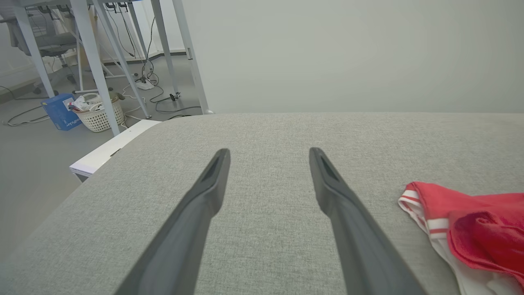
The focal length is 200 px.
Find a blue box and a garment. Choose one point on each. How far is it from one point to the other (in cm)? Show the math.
Blue box: at (61, 116), depth ≈ 125.3 cm
Garment: at (471, 221), depth ≈ 15.8 cm
Offset in the image plane ≈ 150.7 cm
Depth offset = 125.3 − 15.8 = 109.5 cm
Straight-line distance = √(offset in the image plane² + depth offset²) = √(150.7² + 109.5²) = 186.3 cm
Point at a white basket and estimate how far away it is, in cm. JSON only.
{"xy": [98, 116], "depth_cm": 117.2}
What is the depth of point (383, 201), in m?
0.21
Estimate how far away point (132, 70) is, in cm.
231.4
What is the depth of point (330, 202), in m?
0.08
